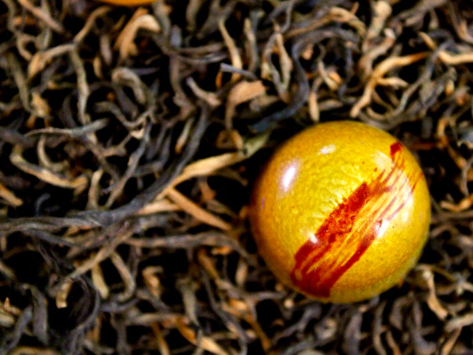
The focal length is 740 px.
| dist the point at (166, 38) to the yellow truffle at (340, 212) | 44 mm |
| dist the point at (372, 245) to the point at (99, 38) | 59 mm |
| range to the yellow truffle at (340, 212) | 111 mm |
